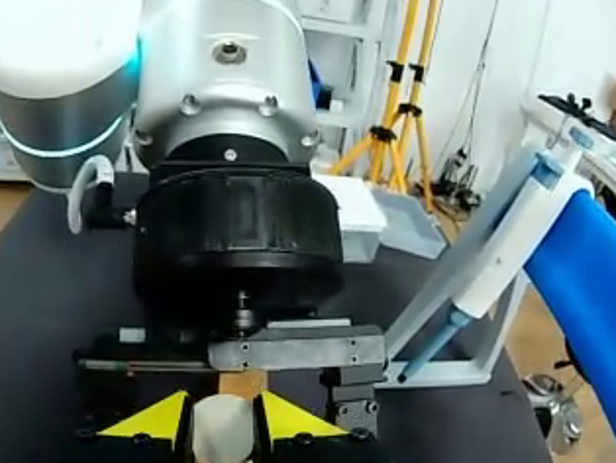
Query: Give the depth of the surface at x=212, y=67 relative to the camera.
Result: Approx. 17.3 centimetres.
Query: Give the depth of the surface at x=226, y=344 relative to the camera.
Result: Approx. 15.4 centimetres.
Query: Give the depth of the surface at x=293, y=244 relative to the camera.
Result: Approx. 10.9 centimetres.
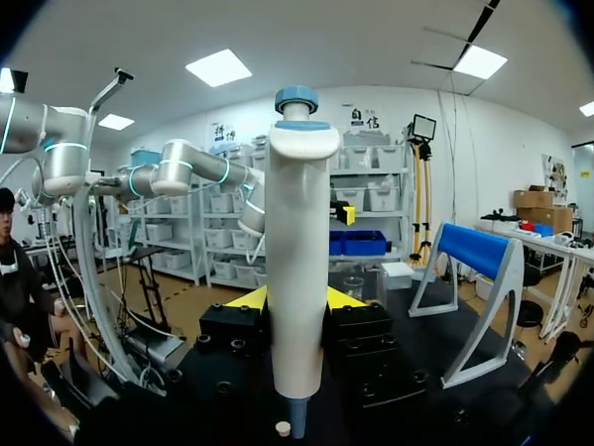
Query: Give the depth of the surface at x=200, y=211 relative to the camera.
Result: Approx. 239.0 centimetres.
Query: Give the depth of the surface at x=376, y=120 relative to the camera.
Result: Approx. 229.9 centimetres.
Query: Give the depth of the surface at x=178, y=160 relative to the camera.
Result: Approx. 57.6 centimetres.
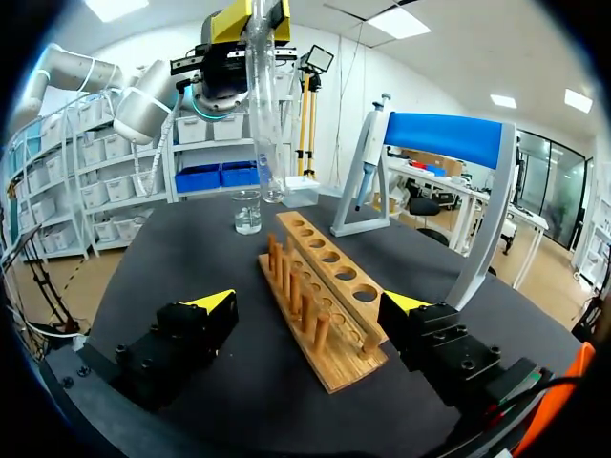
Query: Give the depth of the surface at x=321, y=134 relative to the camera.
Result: Approx. 242.7 centimetres.
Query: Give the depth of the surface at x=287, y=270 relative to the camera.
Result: Approx. 22.4 centimetres.
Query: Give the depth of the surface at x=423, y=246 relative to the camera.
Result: Approx. 39.5 centimetres.
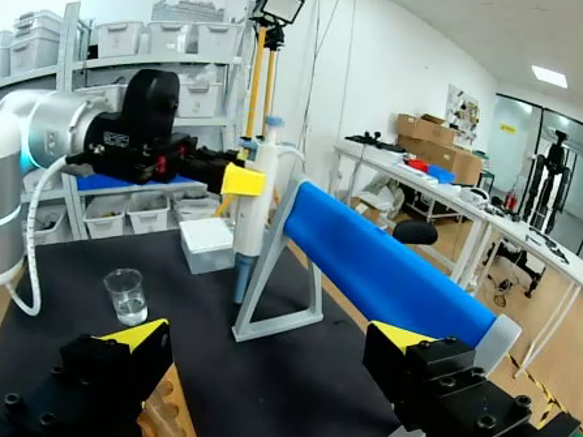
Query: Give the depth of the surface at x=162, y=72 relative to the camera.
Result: Approx. 21.1 centimetres.
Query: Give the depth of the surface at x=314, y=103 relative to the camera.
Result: Approx. 255.6 centimetres.
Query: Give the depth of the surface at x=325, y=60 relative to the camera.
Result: Approx. 239.4 centimetres.
